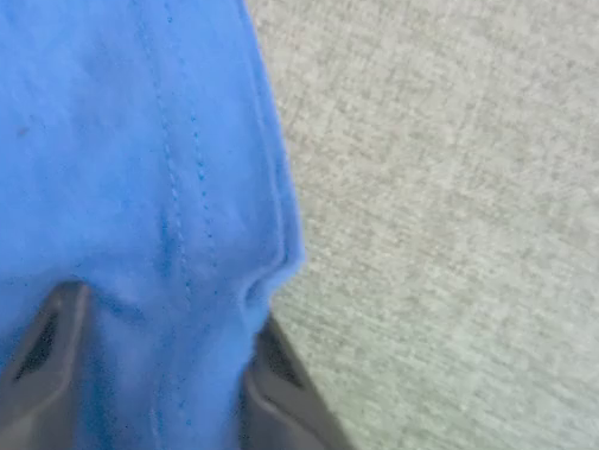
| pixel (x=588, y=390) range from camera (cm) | 11 |
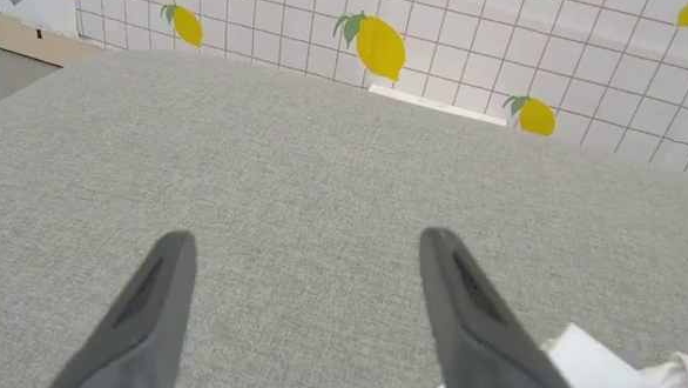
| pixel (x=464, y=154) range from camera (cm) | 34 |
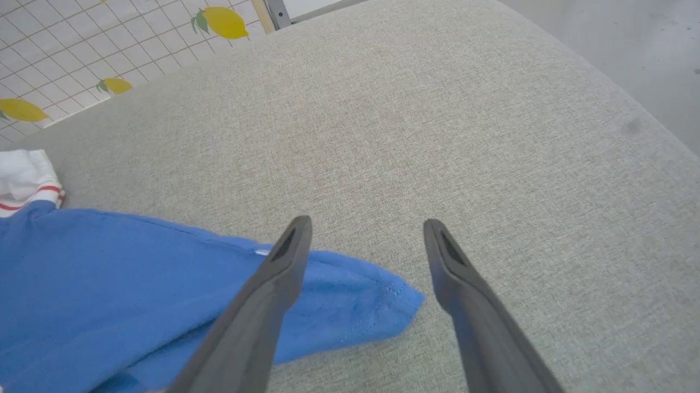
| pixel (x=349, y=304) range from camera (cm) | 14 |
